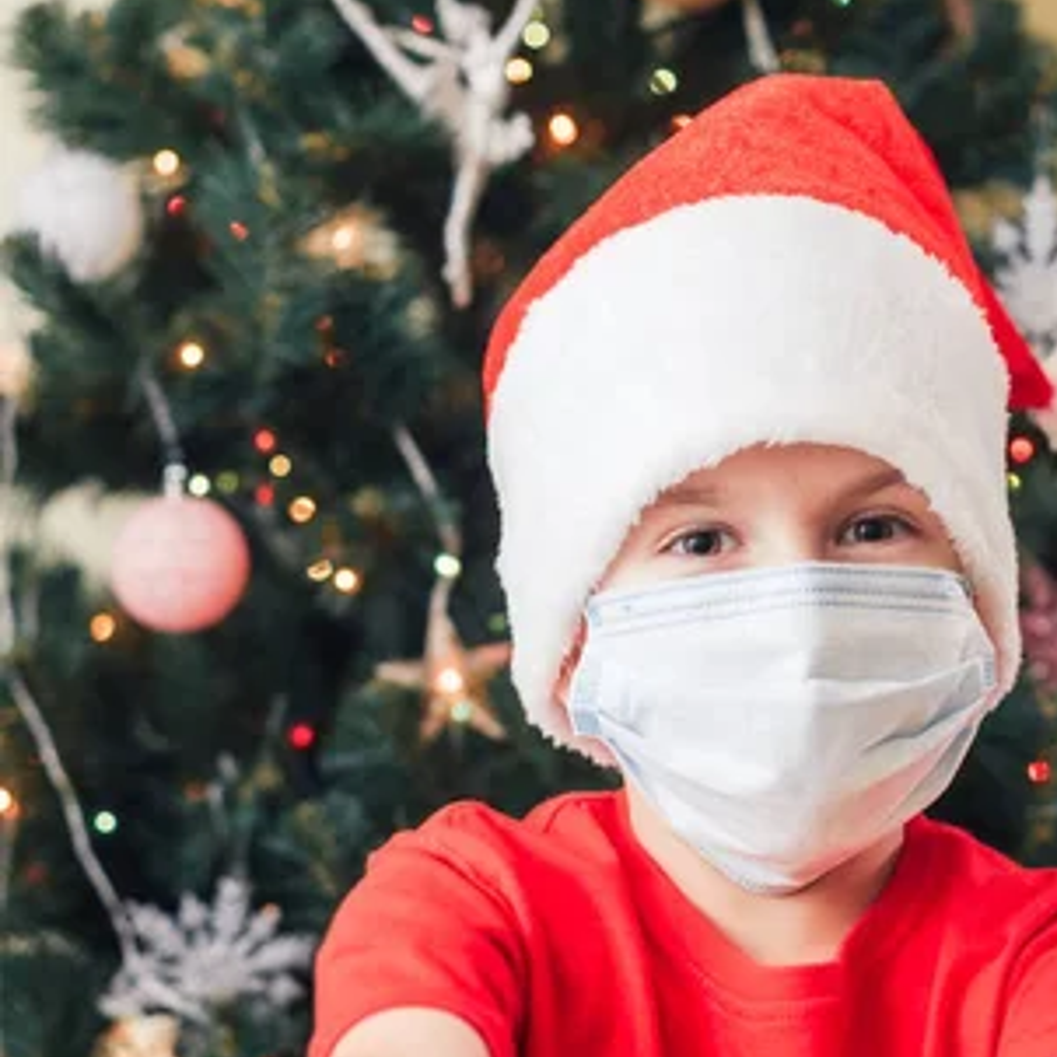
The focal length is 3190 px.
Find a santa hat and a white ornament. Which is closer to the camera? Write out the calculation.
Santa hat: at (754, 348), depth ≈ 117.4 cm
White ornament: at (460, 85), depth ≈ 164.1 cm
Compare the depths: 117.4 < 164.1
Closer: santa hat
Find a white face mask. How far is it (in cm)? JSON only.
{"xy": [785, 708], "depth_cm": 115.3}
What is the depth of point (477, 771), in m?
1.635
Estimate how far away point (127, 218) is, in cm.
164.7
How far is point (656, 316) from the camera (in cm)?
120.2
